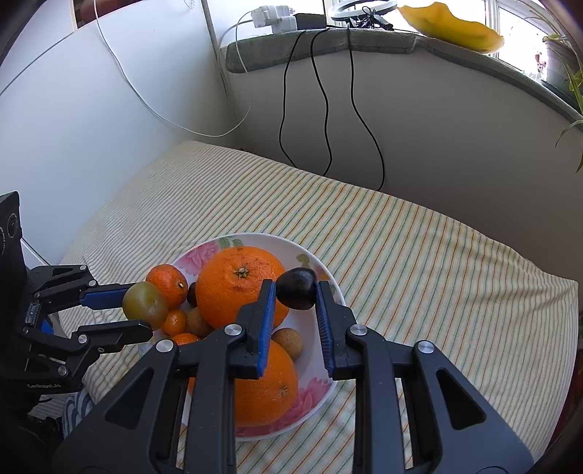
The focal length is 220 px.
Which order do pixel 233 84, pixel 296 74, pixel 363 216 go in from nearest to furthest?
pixel 363 216
pixel 296 74
pixel 233 84

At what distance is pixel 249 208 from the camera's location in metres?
0.28

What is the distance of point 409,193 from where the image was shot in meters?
0.40

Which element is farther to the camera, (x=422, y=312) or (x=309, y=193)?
(x=309, y=193)

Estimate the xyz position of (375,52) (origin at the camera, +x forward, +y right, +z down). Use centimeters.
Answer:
(24.1, 12.6, -27.2)

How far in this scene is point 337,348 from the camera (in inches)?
2.82

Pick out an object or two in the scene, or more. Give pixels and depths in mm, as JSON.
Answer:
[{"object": "dark plum", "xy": [296, 287], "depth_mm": 119}]

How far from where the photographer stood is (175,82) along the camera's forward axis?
377 mm

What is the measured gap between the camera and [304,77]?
33.7cm

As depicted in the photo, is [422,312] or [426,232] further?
[426,232]

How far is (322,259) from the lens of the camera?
0.714 ft

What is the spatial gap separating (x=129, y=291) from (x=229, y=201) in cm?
19.2

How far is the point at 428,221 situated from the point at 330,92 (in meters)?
0.27

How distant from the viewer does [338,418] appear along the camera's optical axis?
12.1 centimetres

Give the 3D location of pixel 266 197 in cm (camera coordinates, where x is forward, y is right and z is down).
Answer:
(28.5, -3.4, -4.4)

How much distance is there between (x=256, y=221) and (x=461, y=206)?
0.37 metres

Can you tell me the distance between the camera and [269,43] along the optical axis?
0.33 metres

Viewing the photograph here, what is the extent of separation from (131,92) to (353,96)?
1.454 feet
